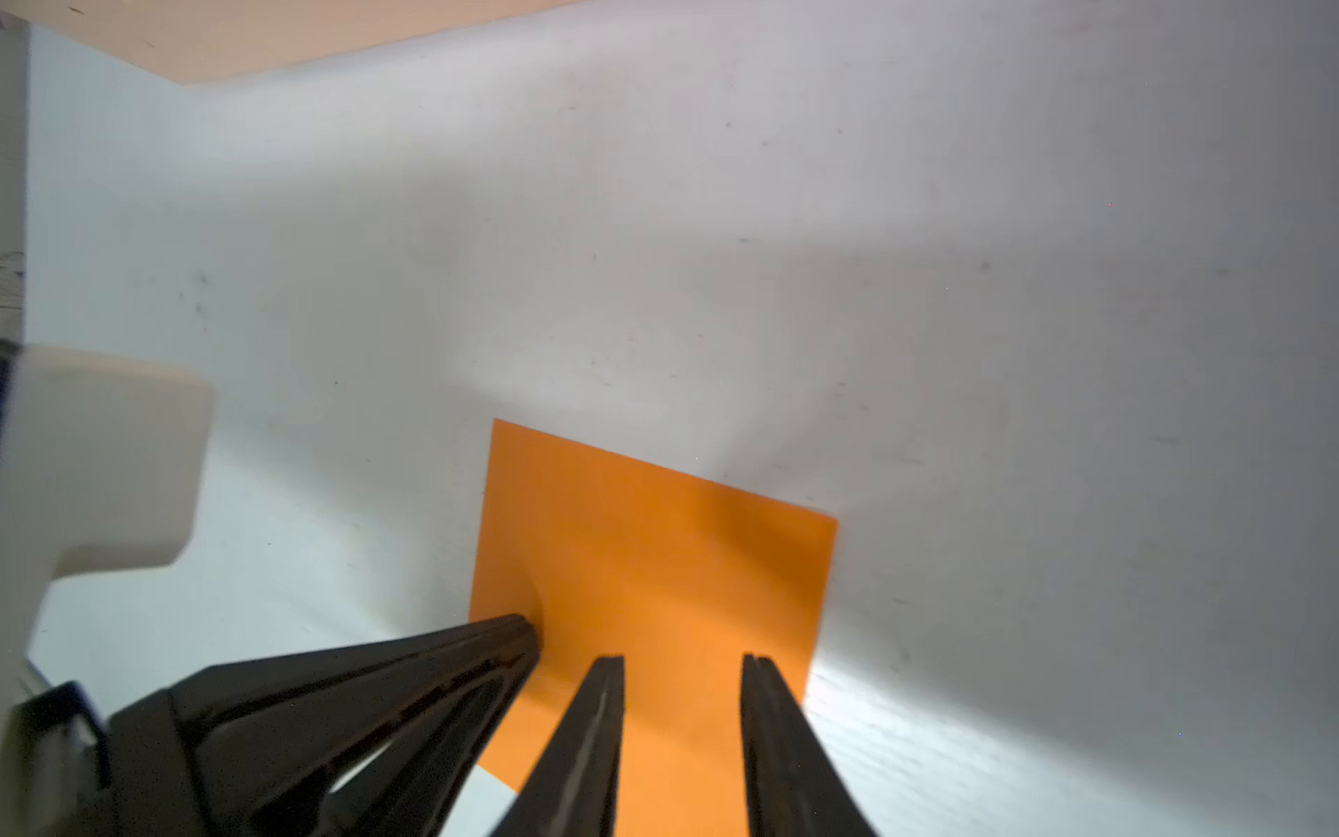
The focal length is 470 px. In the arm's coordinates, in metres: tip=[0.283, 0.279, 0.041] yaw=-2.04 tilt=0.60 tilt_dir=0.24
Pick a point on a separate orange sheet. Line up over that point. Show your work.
Separate orange sheet: pixel (653, 565)
Going straight down, the gripper lands at: (733, 609)
Offset right in the image: about -0.024 m
Offset up in the image: about 0.008 m
Image right, in the arm's axes = (cos(yaw), sin(yaw)) = (cos(-2.04), sin(-2.04)) = (-0.452, -0.892)
Image up, in the arm's axes = (-sin(yaw), cos(yaw)) = (0.892, -0.452)
Move = offset right * image right + offset up * image up = -0.024 * (-0.452, -0.892) + 0.008 * (0.892, -0.452) = (0.018, 0.018) m
Target = tip + move = (0.283, 0.279) + (0.018, 0.018) = (0.301, 0.297) m
Length of the move = sqrt(0.018^2 + 0.018^2) = 0.025 m
Lined up already (within 0.02 m)? 0.025 >= 0.02, so no
